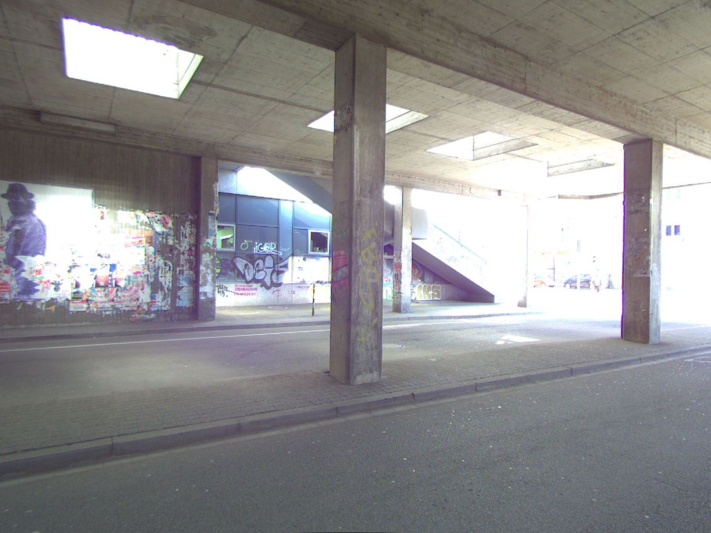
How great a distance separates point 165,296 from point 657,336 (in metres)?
11.9

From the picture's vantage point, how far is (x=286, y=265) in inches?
687

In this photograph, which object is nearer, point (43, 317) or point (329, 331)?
point (329, 331)

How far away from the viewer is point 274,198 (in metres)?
17.2

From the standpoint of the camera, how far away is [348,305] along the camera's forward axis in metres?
5.24

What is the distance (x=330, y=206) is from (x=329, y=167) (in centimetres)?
47

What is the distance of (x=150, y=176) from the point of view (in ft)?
38.3

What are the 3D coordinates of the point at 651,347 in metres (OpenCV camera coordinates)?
(5.51, 1.45, 8.20)

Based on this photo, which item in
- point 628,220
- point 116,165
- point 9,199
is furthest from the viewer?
point 116,165

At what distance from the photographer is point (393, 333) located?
10.2 meters

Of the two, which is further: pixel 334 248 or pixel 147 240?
pixel 147 240

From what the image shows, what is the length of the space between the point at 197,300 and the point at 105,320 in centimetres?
228

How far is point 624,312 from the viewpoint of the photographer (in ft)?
30.5

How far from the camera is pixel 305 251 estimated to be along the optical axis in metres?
18.0

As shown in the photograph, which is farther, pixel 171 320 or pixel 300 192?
pixel 300 192

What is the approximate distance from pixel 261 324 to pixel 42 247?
5542mm

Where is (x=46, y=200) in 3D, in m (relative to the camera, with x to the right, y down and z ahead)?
(-7.43, -1.52, 10.46)

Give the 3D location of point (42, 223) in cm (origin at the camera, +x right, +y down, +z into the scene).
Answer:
(-750, -100, 1041)

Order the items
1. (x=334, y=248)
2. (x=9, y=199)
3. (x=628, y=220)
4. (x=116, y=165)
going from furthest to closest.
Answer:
(x=116, y=165)
(x=9, y=199)
(x=628, y=220)
(x=334, y=248)

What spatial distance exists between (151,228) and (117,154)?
1.98 metres

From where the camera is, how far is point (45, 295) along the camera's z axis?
34.3 ft

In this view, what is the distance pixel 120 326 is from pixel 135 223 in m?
2.68

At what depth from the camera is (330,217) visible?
551 centimetres
